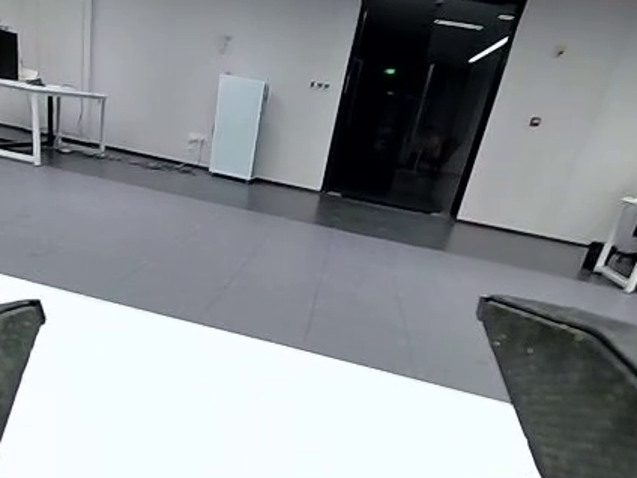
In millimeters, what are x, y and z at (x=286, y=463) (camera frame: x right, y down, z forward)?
(-22, 157, 301)

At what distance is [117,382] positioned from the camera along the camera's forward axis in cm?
35.2

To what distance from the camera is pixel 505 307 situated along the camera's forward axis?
0.090 m

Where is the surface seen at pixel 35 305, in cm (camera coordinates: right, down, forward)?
(-5.8, 1.4, 8.9)

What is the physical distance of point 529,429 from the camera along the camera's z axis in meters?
0.081

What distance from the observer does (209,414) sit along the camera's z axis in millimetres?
336

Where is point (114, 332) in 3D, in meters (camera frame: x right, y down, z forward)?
(-0.201, 0.092, 0.429)

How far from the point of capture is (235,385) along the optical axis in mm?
380

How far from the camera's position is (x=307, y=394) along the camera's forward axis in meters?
0.388

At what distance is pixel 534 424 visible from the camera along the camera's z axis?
0.258 feet

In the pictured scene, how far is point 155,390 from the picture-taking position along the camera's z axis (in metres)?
0.353

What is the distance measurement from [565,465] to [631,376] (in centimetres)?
2.0

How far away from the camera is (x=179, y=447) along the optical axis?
29.4 centimetres

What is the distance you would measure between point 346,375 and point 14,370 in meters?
0.378
